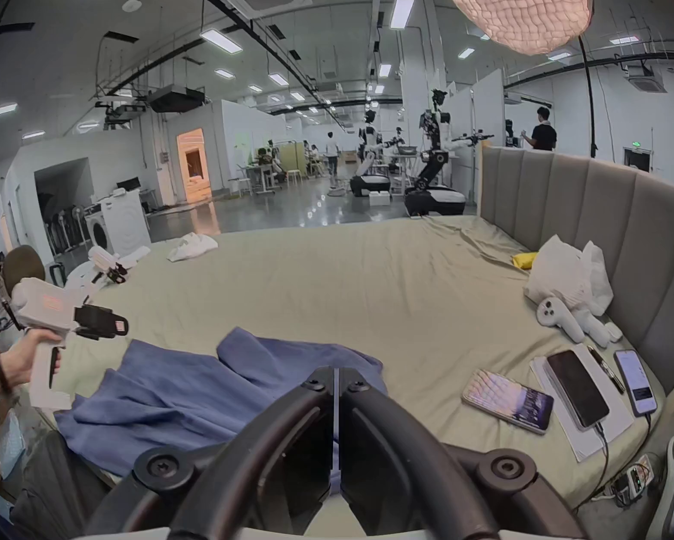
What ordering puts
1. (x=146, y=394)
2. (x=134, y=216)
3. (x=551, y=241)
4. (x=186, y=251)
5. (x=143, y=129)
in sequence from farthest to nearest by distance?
(x=143, y=129)
(x=134, y=216)
(x=186, y=251)
(x=551, y=241)
(x=146, y=394)

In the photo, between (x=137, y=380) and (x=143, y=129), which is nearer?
(x=137, y=380)

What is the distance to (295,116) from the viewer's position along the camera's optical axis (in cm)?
640.9

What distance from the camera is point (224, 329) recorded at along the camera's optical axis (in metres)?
0.499

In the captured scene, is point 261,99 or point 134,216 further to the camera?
point 261,99

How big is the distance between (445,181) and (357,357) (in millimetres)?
4518

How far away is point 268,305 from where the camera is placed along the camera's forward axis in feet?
1.873

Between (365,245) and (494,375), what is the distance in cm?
61.5

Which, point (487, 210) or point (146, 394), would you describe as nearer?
point (146, 394)

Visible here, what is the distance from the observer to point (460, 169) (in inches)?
133.87

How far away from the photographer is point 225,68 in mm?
5067

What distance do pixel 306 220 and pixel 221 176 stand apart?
189.60 inches

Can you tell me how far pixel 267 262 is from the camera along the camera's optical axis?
79.9 centimetres

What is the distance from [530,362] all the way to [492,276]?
0.312m

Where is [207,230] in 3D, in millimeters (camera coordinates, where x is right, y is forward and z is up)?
(-1986, 3373, 586)

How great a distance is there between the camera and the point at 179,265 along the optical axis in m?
0.860

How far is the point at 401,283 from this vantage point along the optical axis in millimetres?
610

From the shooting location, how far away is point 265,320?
52.1cm

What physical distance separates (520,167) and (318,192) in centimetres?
461.8

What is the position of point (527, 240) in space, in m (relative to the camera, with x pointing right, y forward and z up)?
(0.673, 0.689, 0.098)

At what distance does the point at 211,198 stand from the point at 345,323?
705.6 cm

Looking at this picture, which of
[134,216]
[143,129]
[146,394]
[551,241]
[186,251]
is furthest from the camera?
[143,129]

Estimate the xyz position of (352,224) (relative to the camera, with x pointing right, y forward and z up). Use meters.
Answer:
(0.070, 1.100, 0.206)
